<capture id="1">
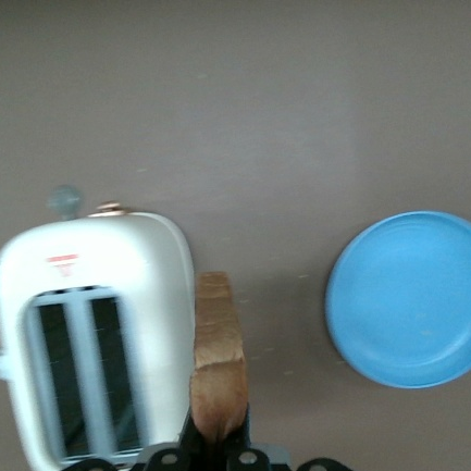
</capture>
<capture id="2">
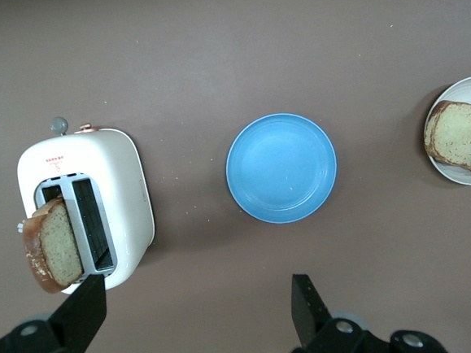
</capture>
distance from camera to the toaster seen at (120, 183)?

Around 43.9 cm

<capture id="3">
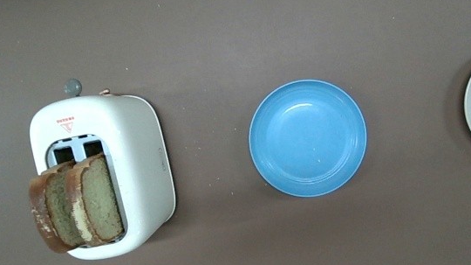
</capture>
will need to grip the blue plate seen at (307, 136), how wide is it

Around 20.1 cm

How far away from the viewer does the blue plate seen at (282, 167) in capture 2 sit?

Around 58.0 cm

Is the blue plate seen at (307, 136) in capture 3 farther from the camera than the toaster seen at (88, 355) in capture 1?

Yep

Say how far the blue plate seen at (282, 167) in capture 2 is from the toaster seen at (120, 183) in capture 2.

Around 29.1 cm

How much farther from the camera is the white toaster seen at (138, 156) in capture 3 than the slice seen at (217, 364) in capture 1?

32.8 cm

